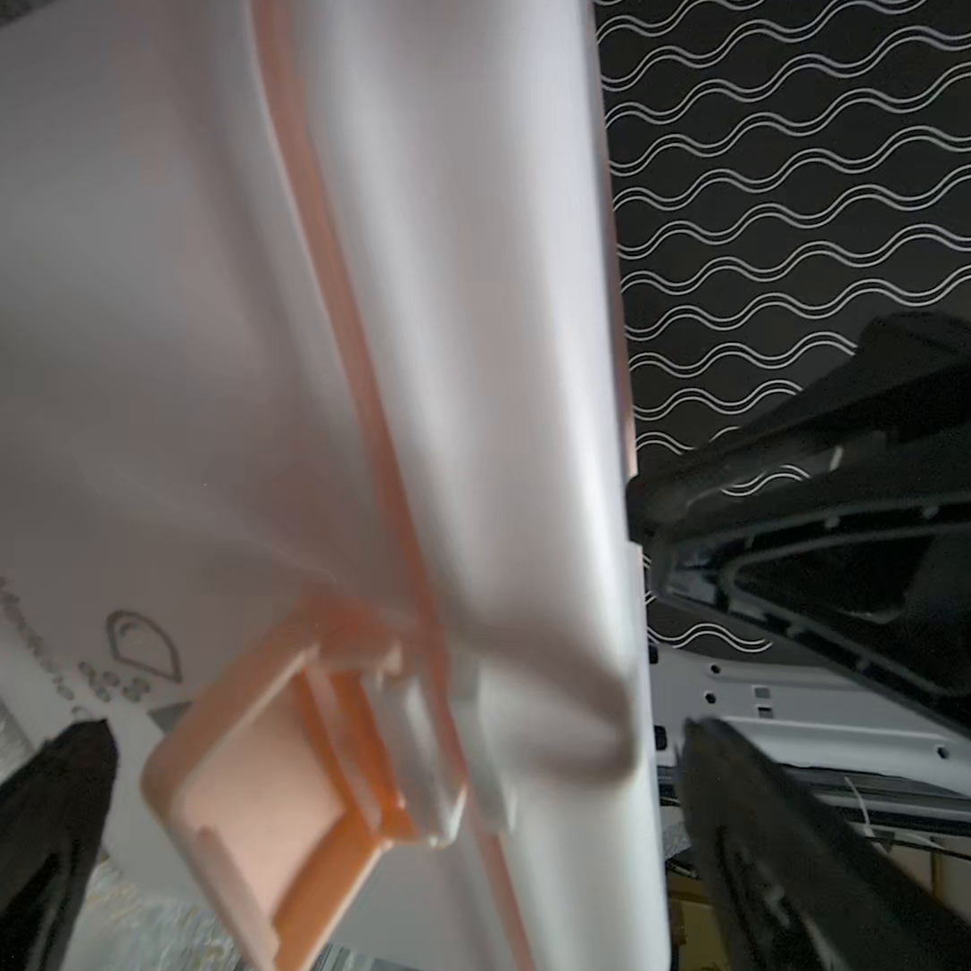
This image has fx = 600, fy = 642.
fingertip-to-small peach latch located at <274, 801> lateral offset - Left by 0.8 inches.
